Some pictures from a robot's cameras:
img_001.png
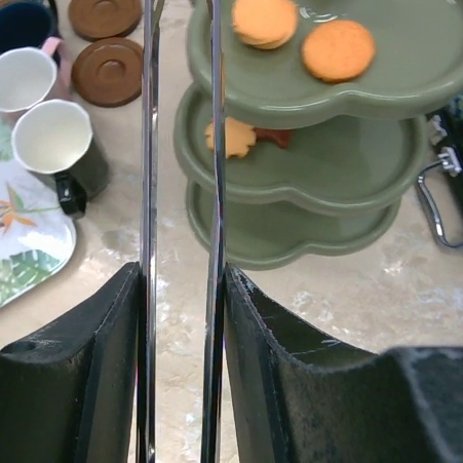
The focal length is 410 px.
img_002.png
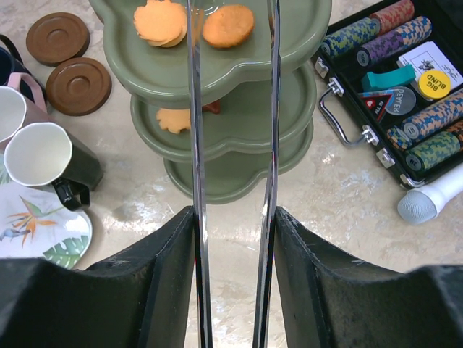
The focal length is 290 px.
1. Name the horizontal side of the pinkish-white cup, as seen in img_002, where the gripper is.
right
